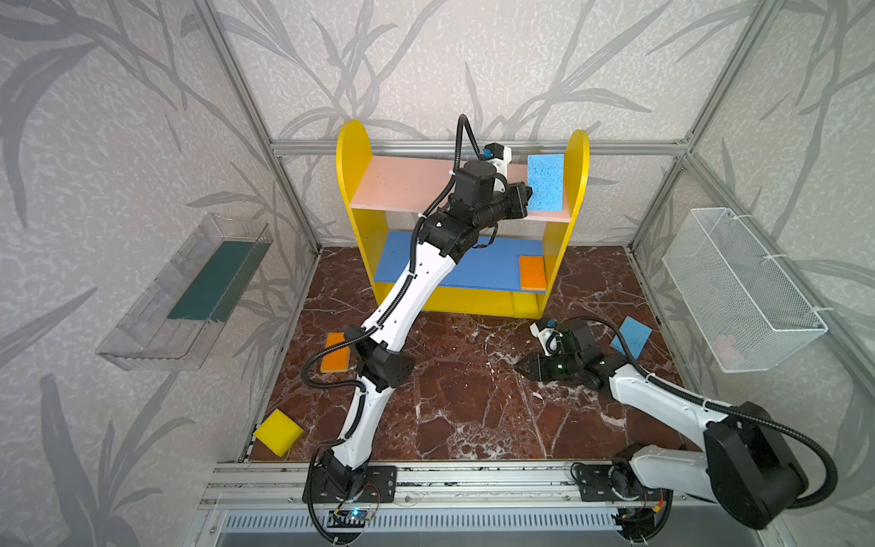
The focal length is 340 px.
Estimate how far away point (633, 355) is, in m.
0.944
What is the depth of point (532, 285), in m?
0.927
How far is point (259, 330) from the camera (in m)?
0.949
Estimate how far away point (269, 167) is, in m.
0.988
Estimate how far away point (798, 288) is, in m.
0.643
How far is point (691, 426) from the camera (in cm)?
47.8
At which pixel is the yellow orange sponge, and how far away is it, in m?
(532, 268), 0.959 m
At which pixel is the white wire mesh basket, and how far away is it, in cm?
(749, 311), 64.2 cm
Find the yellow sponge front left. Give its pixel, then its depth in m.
(279, 432), 0.809 m
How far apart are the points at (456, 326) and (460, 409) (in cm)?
24.7
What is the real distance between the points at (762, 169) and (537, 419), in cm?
78.5
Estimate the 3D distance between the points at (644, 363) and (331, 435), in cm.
85.7
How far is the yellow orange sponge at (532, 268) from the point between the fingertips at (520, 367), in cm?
27.7
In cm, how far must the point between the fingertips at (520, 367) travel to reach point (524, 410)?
11.1
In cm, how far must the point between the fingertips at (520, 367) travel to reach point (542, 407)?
12.2
